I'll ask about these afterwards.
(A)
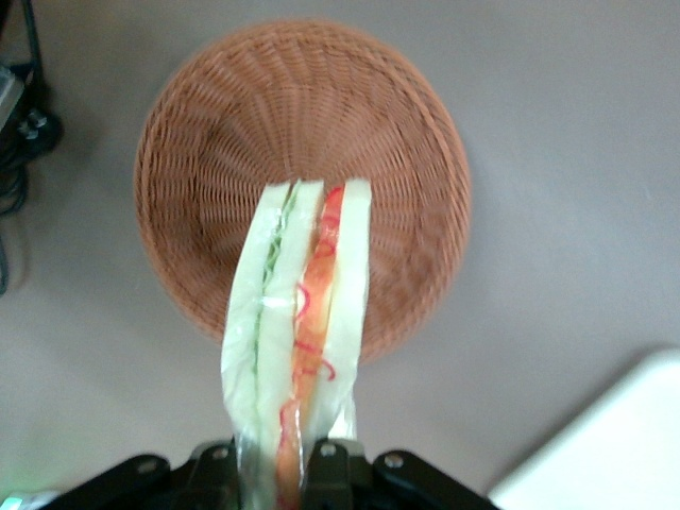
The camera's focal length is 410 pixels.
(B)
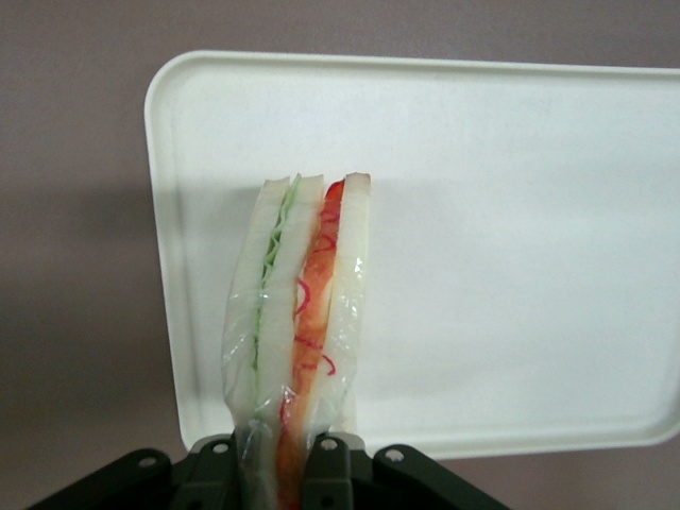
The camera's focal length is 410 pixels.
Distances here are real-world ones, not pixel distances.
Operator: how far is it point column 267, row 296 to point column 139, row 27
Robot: ~186 millimetres
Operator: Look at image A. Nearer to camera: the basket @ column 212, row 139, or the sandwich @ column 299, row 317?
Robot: the sandwich
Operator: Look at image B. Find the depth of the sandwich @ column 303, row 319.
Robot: ~128 millimetres
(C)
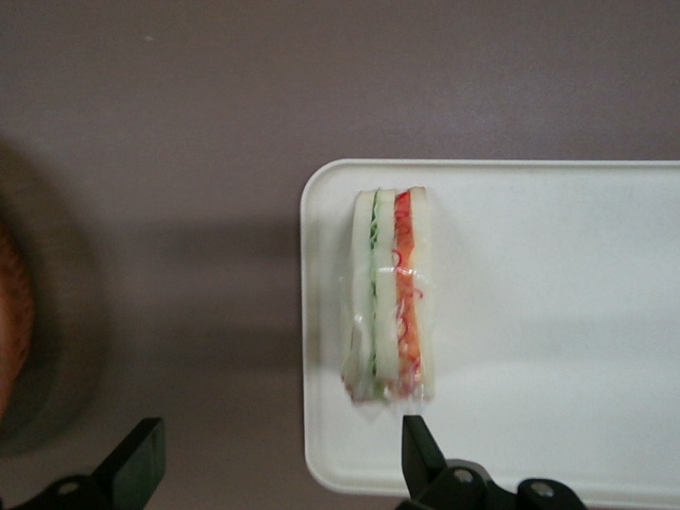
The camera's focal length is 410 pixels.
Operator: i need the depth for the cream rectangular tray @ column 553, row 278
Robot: ~303 millimetres
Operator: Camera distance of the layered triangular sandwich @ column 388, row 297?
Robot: ~236 millimetres
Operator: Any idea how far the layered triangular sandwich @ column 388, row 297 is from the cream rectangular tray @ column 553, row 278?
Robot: ~146 millimetres
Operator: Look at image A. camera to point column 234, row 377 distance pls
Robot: ~124 millimetres
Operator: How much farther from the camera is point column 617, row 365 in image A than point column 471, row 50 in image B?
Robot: 147 millimetres
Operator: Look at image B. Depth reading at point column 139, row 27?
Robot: ~222 millimetres
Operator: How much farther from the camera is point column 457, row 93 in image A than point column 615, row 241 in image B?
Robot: 73 millimetres
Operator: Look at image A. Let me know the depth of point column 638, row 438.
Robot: ~398 millimetres
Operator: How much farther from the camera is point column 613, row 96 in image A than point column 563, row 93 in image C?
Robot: 56 millimetres
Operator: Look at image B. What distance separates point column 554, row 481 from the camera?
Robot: ~333 millimetres
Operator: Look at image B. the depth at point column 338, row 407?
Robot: ~123 millimetres
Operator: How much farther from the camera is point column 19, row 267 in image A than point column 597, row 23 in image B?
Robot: 229 millimetres
